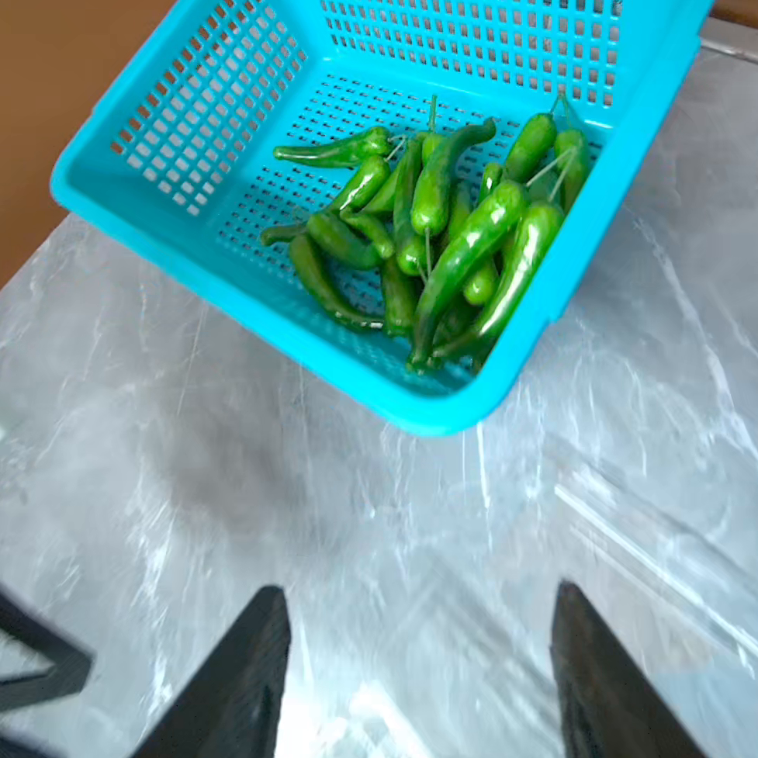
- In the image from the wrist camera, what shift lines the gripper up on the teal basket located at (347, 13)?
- Left: 60 mm, then up: 103 mm
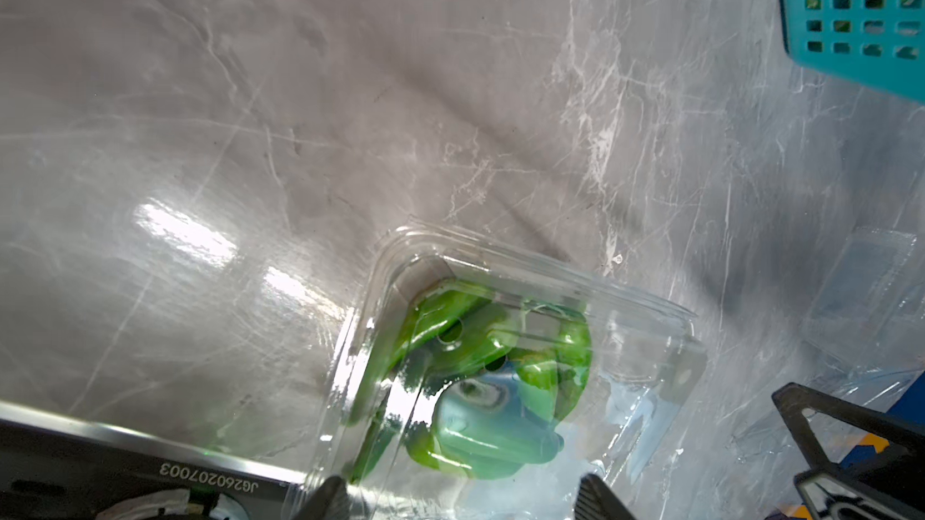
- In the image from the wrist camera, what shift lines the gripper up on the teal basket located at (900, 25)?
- Right: 190 mm, then up: 109 mm
